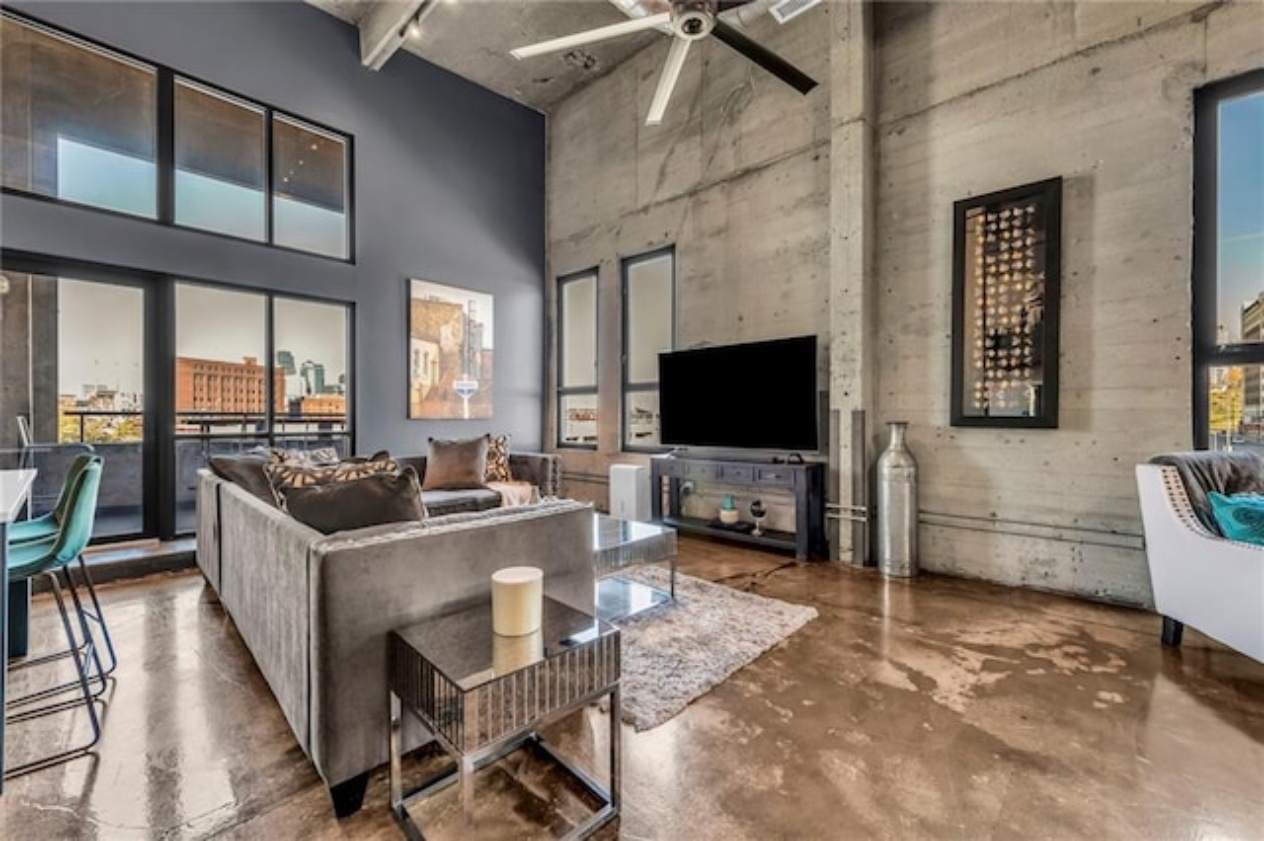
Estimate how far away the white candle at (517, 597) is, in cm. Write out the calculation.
Opposite edges: (517, 565), (517, 637)
Real size ≈ 19.7 cm
Size in the image = 637 - 565 = 72 px
Focal length ≈ 550 px
Depth = focal length × real size / size in the image = 550 × 19.7 / 72 = 150.5 cm
